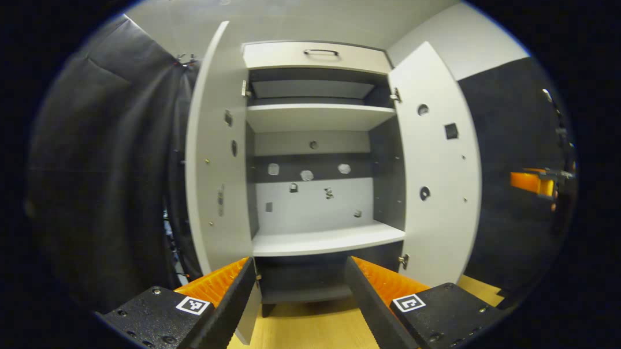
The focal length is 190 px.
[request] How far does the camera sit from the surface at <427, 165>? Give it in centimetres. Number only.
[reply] 39
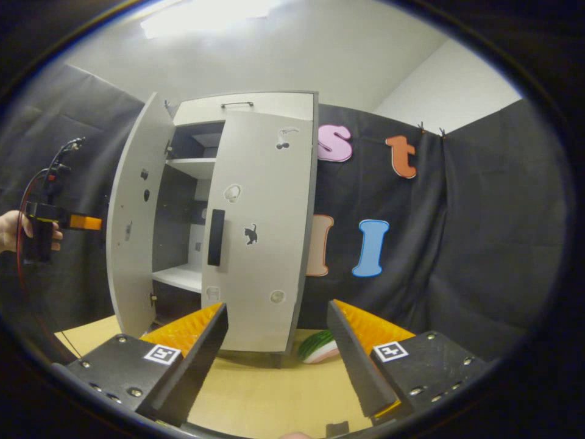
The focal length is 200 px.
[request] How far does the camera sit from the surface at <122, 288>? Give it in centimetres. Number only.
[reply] 34
